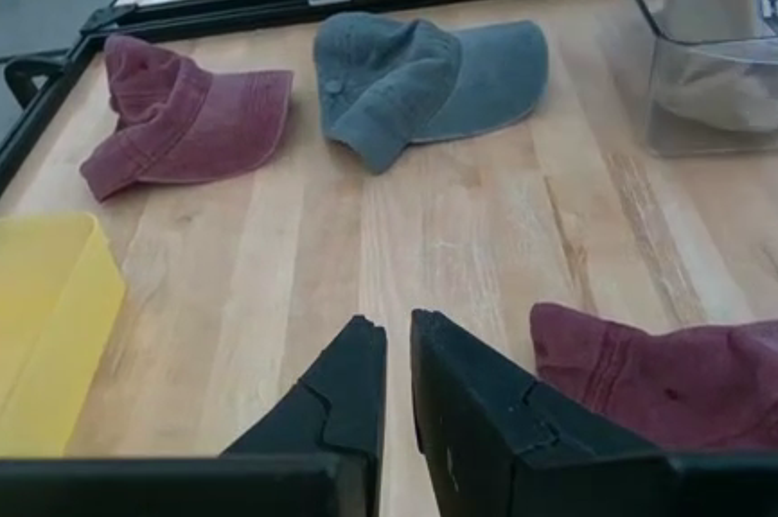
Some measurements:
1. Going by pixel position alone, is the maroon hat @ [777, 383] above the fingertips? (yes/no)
No.
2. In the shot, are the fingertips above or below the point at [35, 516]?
In the shot, the fingertips are above the point at [35, 516].
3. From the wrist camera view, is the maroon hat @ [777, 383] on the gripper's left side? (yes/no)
no
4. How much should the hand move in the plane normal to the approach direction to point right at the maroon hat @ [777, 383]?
You'd move 17.9 centimetres to the right and 9.4 centimetres down.
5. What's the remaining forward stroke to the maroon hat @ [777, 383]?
11.4 centimetres ahead.
